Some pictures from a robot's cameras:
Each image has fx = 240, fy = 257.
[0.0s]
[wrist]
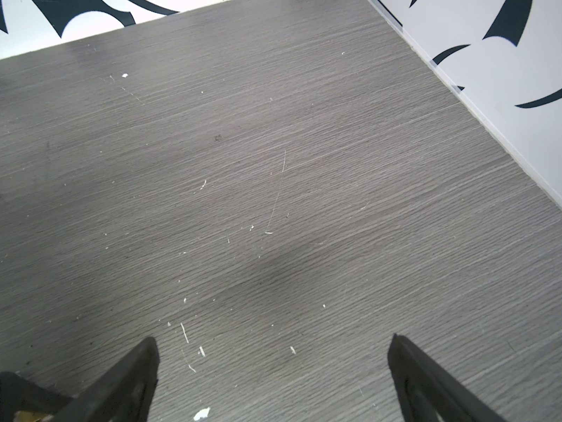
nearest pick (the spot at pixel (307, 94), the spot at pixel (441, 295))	the spot at pixel (441, 295)
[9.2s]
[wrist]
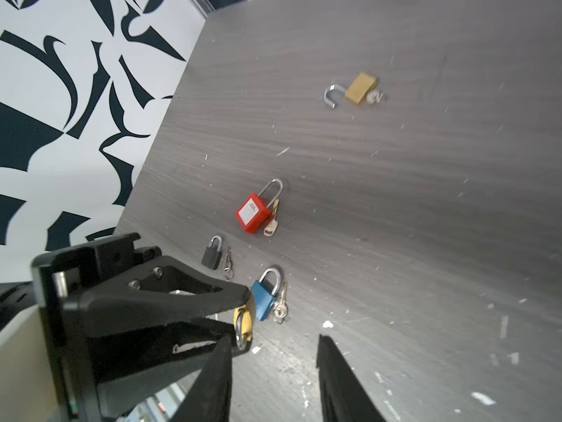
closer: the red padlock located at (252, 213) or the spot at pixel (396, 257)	the spot at pixel (396, 257)
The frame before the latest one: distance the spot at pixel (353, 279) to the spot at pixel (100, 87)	39.7 centimeters
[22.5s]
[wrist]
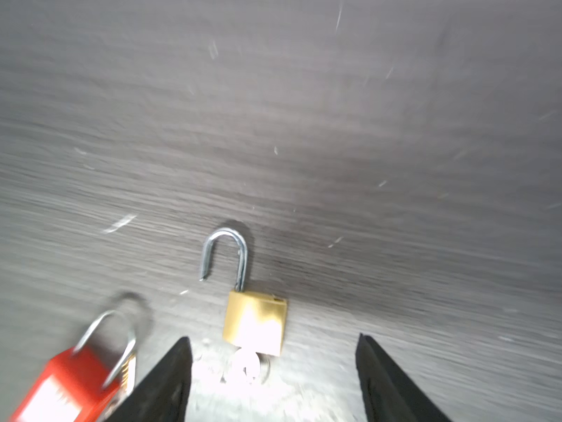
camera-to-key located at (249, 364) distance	13.7 centimeters
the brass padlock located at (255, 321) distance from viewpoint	13.2 centimeters
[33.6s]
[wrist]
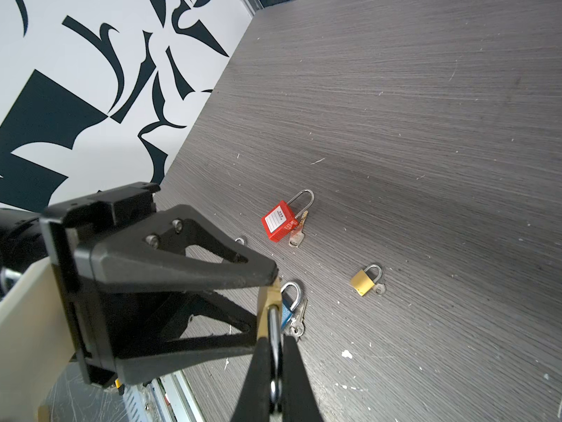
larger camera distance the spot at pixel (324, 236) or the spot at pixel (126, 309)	the spot at pixel (324, 236)
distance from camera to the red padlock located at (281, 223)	33.7 centimeters
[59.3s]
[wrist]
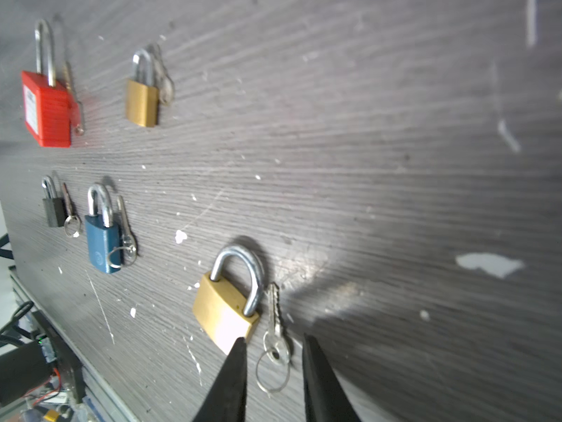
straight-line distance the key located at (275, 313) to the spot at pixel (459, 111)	9.6 centimeters
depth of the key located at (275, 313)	10.8 centimeters
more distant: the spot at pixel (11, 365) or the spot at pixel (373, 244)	the spot at pixel (11, 365)
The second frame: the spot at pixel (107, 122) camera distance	59.6 centimeters
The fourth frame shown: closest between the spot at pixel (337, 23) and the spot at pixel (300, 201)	the spot at pixel (300, 201)
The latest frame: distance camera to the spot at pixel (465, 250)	6.6 centimeters
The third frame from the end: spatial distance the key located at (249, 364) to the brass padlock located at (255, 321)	2.7 centimeters
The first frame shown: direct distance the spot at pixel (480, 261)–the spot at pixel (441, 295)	5.3 centimeters
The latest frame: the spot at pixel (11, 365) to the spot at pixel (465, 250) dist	50.5 centimeters
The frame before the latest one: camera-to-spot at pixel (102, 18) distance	50.4 centimeters
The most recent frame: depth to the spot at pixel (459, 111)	6.2 centimeters
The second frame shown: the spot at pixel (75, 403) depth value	12.2 centimeters
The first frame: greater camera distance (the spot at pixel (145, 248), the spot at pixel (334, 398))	the spot at pixel (145, 248)
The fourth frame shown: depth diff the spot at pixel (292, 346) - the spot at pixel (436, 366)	-12.8 centimeters
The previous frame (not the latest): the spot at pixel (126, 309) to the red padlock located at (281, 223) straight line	23.1 centimeters
